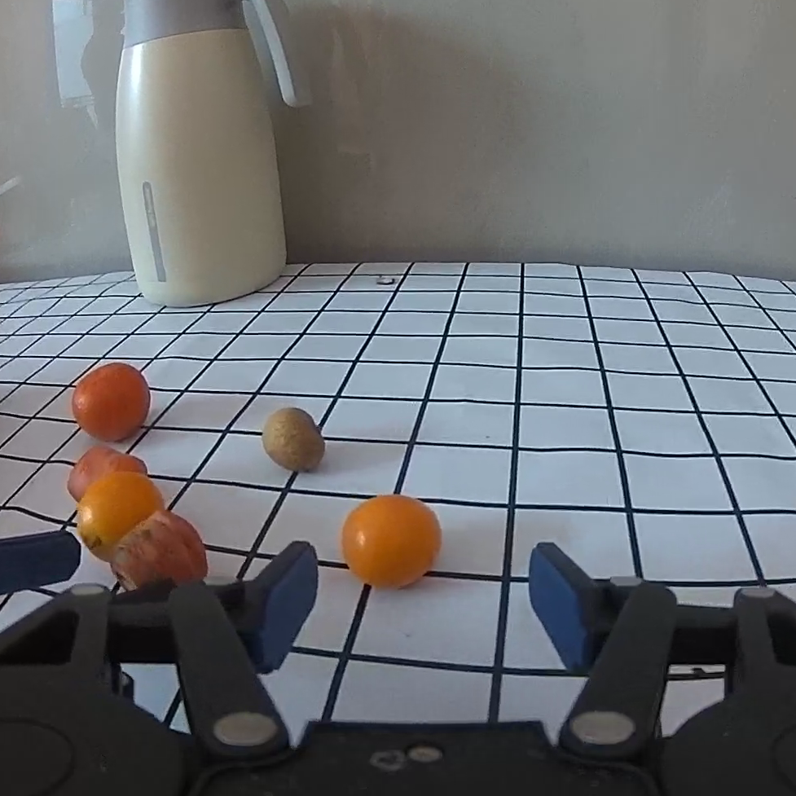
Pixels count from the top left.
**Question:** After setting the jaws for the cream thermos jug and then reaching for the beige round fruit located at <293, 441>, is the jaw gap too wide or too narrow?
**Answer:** too wide

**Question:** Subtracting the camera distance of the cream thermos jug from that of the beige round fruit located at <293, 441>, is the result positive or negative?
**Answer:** negative

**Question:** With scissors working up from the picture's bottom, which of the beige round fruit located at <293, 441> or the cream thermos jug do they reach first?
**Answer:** the beige round fruit

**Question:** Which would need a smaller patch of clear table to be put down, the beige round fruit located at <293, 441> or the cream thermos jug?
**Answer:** the beige round fruit

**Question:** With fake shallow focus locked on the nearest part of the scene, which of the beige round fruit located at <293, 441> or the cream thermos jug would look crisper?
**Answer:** the beige round fruit

